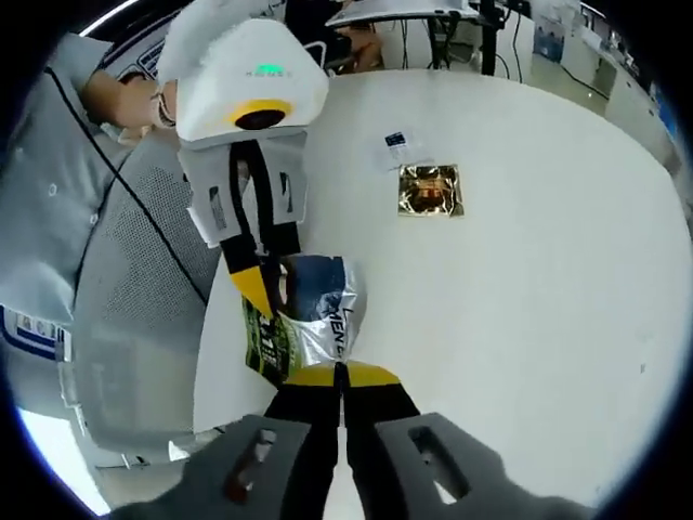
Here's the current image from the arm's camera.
Operator: The flat square gold-foil packet @ <430, 191>: more than 50 centimeters from the lens or not? (Y/N)
Robot: N
Operator: The surface at <231, 406> from the flat square gold-foil packet @ <430, 191>, distance? (in centimeters) A rough figure will do.
Robot: About 31 centimeters
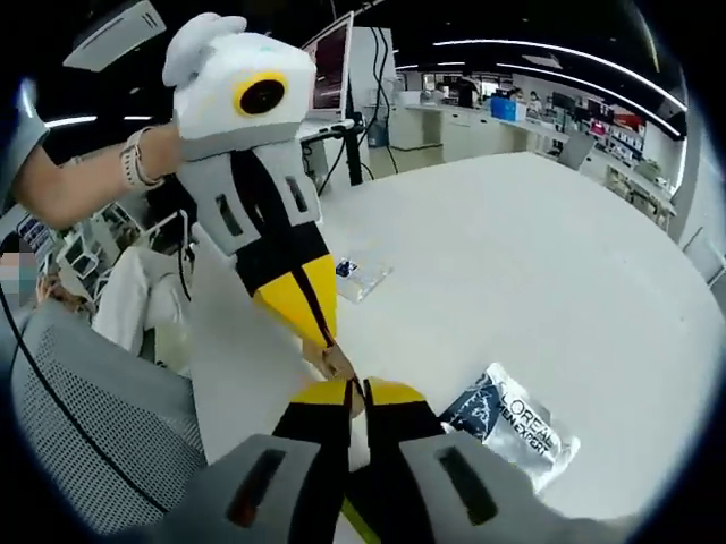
Operator: The surface at <526, 297>: more than 17 centimeters from the lens or not? (Y/N)
Robot: Y
Operator: The sachet @ <337, 362> from the surface at <526, 297>, distance? (in centimeters) A rough figure will do.
Robot: About 21 centimeters
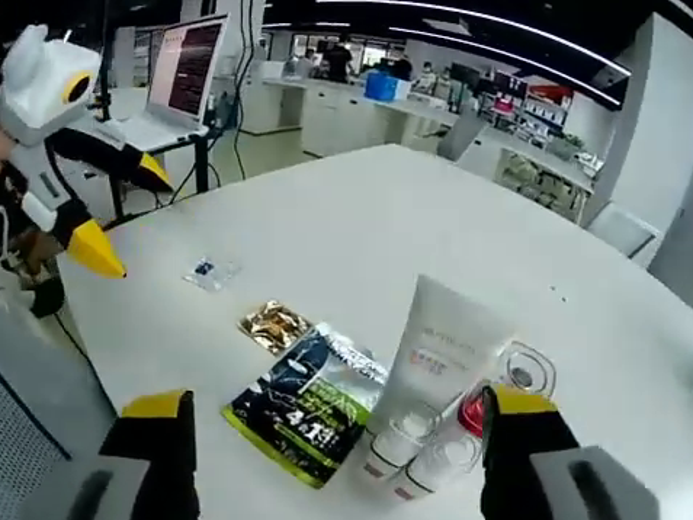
Operator: The tube @ <438, 350>: more than 7 centimeters from the lens or not? (Y/N)
Robot: Y
Operator: The small red-topped bottle @ <448, 448> from the tube @ <438, 350>, distance? (in centimeters) A rough figure will do.
Robot: About 6 centimeters
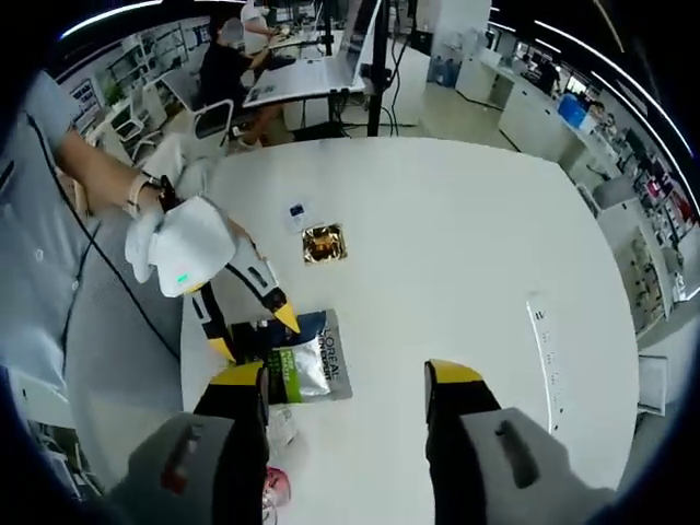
Operator: The surface at <368, 166>: more than 24 centimeters from the lens or not? (Y/N)
Robot: Y
Operator: The white table @ <438, 241> from the sachets @ <312, 366>, distance? (in centimeters) A rough figure will do.
Robot: About 27 centimeters
